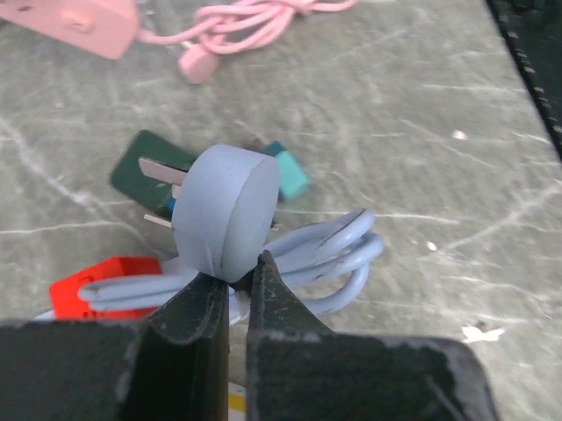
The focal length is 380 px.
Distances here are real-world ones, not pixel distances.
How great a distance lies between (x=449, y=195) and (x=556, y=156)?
0.337 ft

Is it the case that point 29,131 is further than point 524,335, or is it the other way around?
point 29,131

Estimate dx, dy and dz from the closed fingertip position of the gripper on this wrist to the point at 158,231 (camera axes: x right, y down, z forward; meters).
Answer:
(-0.102, 0.002, 0.204)

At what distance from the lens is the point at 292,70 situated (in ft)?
1.23

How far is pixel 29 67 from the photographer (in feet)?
1.27

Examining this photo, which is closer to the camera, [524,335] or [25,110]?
[524,335]

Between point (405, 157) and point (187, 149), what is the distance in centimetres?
20.6

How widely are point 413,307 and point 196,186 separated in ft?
0.93

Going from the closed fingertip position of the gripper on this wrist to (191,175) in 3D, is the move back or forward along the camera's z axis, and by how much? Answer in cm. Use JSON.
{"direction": "back", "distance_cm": 4.6}

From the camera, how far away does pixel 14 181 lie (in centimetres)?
36.6

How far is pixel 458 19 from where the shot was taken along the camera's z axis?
0.38 meters

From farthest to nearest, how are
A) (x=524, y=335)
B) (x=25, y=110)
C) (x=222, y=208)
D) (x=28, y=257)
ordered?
(x=25, y=110)
(x=28, y=257)
(x=524, y=335)
(x=222, y=208)

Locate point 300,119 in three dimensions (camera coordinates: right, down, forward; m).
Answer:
(0.018, -0.087, 0.365)

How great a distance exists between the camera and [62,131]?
373mm

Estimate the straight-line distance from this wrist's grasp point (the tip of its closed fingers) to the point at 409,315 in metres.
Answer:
0.23

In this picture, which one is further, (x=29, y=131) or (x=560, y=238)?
(x=29, y=131)

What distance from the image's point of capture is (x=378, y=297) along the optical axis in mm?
336

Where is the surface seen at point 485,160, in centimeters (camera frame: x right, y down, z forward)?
(18.5, -4.6, 35.3)

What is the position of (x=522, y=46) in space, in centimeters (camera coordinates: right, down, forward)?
(22.8, -15.5, 36.8)

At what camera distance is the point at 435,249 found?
34.1 centimetres

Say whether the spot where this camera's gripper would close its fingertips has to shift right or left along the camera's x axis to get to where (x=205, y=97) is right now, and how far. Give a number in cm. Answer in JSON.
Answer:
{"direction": "left", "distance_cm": 6.1}

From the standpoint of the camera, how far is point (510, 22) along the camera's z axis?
372 millimetres

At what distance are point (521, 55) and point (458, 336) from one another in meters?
0.27

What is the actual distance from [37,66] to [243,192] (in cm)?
40.3

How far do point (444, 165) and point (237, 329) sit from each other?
32.2 centimetres

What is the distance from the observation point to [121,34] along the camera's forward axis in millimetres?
261

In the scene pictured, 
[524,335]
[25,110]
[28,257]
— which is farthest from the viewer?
[25,110]
